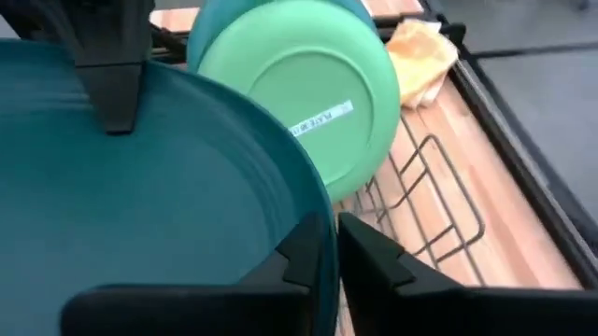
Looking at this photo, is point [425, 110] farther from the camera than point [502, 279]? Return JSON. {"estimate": true}
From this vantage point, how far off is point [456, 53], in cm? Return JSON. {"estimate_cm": 51.5}
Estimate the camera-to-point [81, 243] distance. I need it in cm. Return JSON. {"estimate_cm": 13.2}
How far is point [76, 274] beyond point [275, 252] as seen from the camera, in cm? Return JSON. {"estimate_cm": 5.6}
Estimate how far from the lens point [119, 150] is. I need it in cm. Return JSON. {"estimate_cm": 14.2}
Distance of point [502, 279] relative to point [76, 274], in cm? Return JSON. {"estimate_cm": 44.5}
